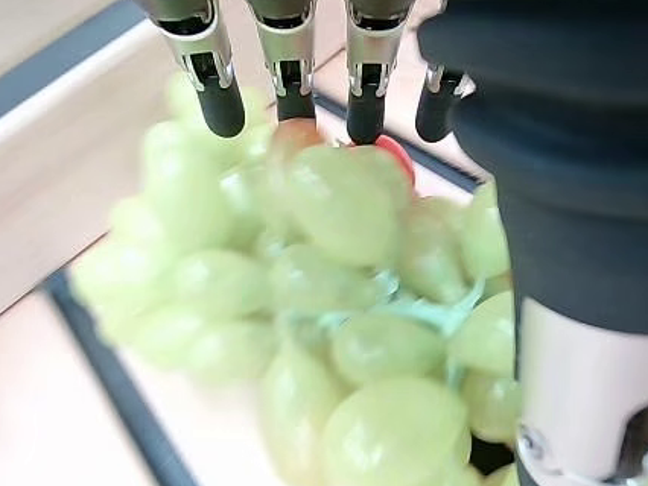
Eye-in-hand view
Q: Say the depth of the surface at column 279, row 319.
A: 5.4 inches
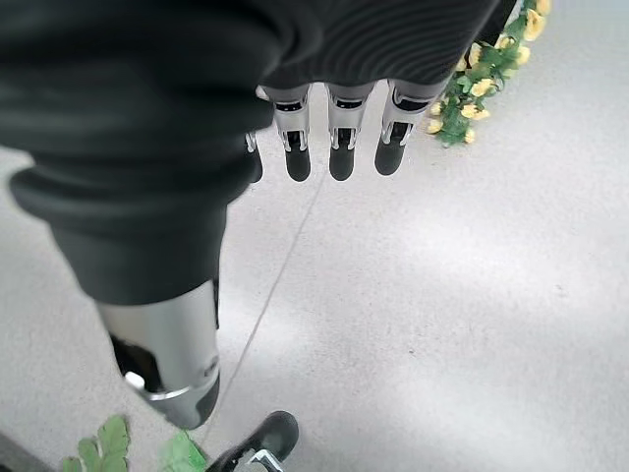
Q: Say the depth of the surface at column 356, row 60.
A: 3.0 inches
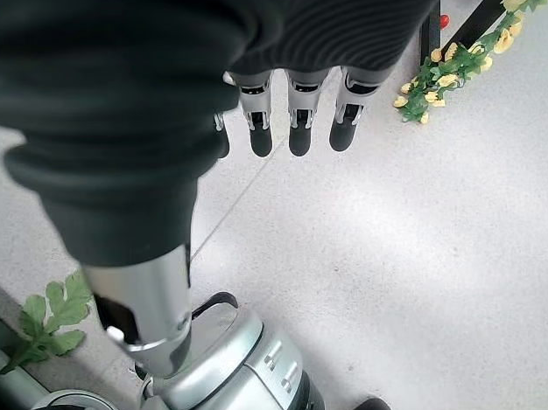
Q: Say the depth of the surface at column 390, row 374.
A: 18.3 inches
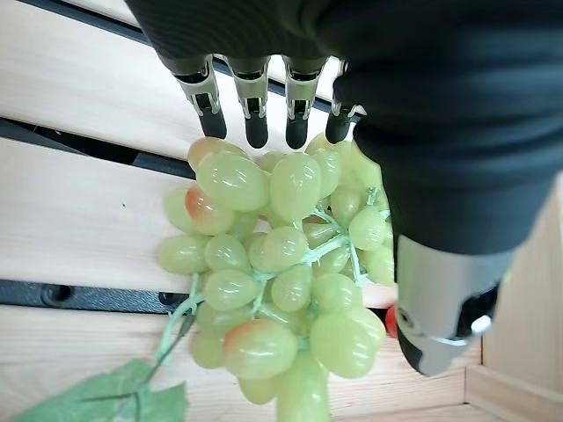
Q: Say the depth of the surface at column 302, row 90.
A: 5.0 inches
